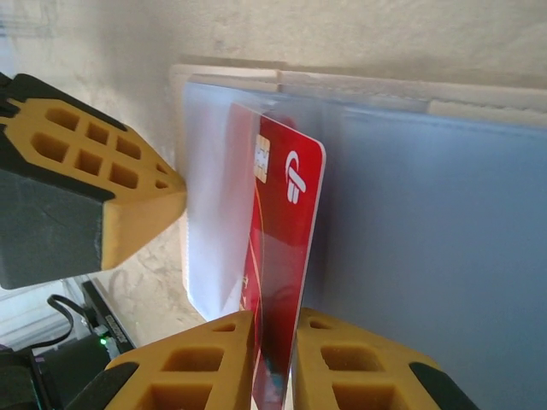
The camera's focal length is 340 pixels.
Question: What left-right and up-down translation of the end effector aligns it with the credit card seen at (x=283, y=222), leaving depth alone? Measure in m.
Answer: right by 0.002 metres / up by 0.033 metres

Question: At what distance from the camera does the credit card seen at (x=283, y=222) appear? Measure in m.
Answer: 0.078 metres

